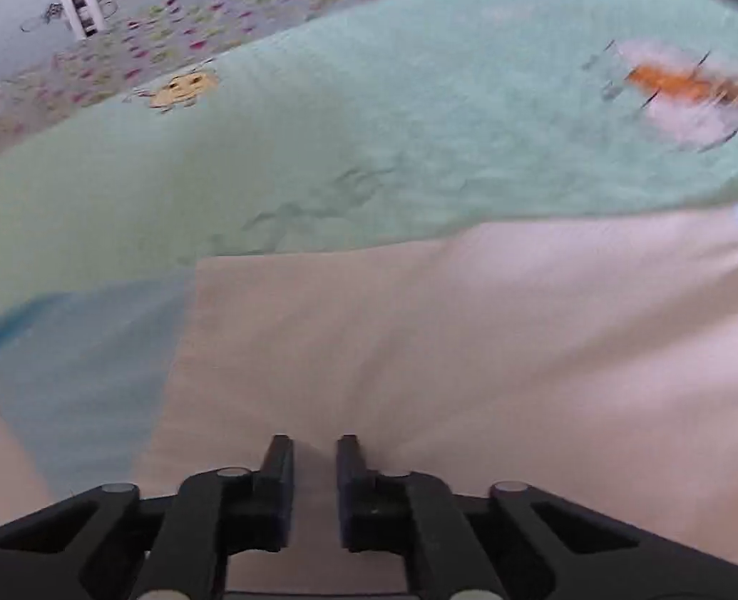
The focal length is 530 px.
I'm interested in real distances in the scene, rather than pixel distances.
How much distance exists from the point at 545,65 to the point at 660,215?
202mm

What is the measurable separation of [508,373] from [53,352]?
0.627 ft

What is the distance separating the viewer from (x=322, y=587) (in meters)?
0.115

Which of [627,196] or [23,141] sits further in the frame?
[23,141]

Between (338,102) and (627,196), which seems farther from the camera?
(338,102)

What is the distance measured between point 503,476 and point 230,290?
0.135 meters

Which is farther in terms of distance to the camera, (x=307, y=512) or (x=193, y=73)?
(x=193, y=73)

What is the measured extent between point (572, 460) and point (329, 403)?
80 mm

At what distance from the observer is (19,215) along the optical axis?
1.080 feet

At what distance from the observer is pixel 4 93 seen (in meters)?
0.718

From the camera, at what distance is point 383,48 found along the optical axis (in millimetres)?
438

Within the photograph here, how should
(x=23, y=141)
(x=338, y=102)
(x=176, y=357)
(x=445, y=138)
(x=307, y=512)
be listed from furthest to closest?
(x=23, y=141), (x=338, y=102), (x=445, y=138), (x=176, y=357), (x=307, y=512)

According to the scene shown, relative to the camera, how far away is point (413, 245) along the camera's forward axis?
0.746 ft

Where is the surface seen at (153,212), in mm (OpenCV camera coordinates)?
(-124, -52, 288)

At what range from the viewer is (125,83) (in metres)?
0.529

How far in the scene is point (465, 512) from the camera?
85mm

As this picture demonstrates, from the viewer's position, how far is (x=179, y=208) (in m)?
0.286

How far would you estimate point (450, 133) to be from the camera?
0.303 meters

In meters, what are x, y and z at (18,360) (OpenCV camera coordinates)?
(-0.162, 0.027, 0.208)

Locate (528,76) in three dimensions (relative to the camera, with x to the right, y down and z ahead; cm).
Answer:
(11.9, -16.3, 35.5)

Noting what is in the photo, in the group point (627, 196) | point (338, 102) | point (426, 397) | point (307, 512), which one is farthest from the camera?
point (338, 102)

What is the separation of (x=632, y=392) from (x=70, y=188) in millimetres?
373
